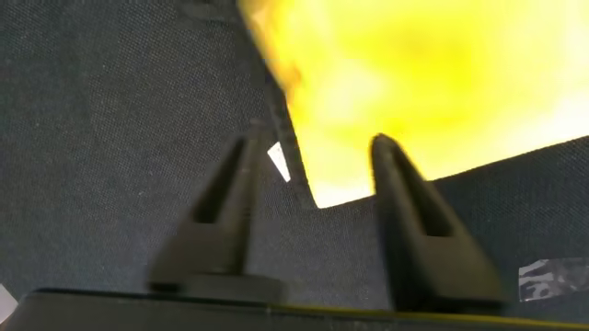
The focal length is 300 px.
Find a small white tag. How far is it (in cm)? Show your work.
Location: (274, 152)
Opposite edges: (273, 146), (284, 180)
Apparent size = sqrt((284 - 273)^2 + (180 - 146)^2) = 36 px
Physical size: about 2.2 cm
Depth = focal length * physical size / apparent size = 300 * 2.2 / 36 = 18.3 cm
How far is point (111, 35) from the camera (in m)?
0.17
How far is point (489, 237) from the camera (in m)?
0.19
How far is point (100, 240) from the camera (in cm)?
22.2
